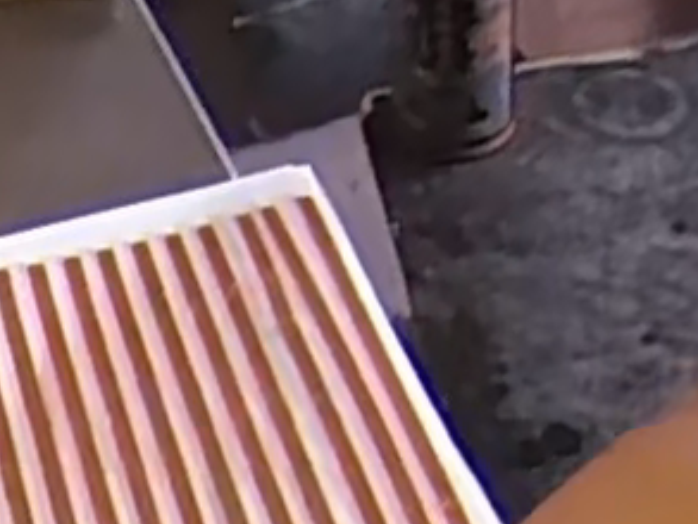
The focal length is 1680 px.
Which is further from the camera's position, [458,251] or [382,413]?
[458,251]

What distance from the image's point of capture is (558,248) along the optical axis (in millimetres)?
1058

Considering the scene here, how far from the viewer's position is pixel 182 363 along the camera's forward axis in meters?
0.58

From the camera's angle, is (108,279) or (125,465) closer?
(125,465)

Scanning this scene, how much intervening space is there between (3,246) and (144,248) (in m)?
0.05

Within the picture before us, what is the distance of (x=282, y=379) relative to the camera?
0.56 meters

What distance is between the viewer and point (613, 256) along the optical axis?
41.57 inches

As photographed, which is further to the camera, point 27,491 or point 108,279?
point 108,279

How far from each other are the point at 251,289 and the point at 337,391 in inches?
2.44

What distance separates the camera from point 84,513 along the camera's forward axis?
0.52 m

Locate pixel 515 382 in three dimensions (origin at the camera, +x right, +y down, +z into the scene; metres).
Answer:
(0.097, 0.070, 0.975)

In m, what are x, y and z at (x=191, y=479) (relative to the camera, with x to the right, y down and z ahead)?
(-0.051, 0.070, 0.542)

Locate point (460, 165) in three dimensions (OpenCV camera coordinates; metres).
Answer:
(0.075, -0.064, 1.117)

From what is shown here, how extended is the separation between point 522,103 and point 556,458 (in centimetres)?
31.3

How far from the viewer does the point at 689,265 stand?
105.2 cm

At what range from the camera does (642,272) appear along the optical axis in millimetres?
1046

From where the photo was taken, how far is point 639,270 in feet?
3.44

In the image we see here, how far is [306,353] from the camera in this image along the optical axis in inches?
22.32

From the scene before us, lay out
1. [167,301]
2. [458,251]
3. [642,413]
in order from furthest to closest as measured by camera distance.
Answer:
[458,251]
[642,413]
[167,301]

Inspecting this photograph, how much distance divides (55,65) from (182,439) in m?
0.22

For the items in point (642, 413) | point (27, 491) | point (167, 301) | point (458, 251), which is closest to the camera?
point (27, 491)

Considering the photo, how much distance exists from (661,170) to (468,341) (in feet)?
0.72

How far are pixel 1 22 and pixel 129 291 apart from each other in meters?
0.19
